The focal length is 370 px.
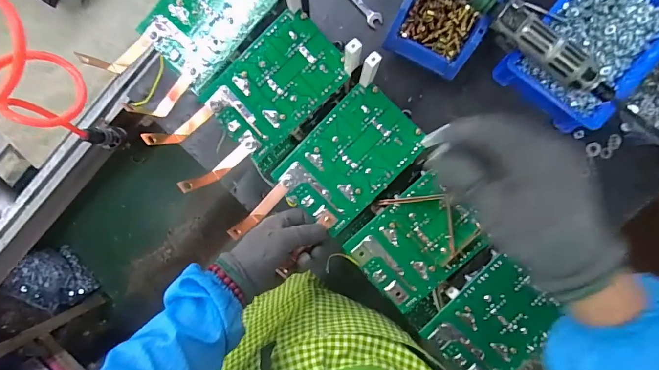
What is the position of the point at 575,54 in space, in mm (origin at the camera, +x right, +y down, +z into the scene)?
(292, -155, 487)

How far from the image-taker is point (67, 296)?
123.5 centimetres

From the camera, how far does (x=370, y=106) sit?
1.505ft

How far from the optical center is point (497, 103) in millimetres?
599

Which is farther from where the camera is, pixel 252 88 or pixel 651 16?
pixel 651 16

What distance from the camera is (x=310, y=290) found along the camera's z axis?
21.32 inches

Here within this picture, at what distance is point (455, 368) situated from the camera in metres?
0.456

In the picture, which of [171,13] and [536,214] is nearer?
[536,214]

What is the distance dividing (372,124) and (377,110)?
17mm

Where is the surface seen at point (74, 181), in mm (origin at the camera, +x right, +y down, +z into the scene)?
(-463, -7, 633)

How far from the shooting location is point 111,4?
0.596m

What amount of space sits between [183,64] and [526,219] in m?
0.409

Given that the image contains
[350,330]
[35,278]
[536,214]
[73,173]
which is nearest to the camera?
[536,214]

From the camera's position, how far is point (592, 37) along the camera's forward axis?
0.559 m

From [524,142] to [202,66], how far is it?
0.367m

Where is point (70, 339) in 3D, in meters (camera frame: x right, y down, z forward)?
(-0.947, 0.563, 1.246)

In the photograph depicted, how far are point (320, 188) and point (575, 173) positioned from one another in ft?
0.858

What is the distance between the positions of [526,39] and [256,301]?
0.512m

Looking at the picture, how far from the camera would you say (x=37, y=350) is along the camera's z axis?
3.127 ft

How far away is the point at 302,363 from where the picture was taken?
40.5cm

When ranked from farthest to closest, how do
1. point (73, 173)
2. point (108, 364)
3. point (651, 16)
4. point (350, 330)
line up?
point (73, 173), point (651, 16), point (350, 330), point (108, 364)

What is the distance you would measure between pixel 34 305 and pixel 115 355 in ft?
3.901

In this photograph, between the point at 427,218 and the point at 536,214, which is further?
the point at 427,218
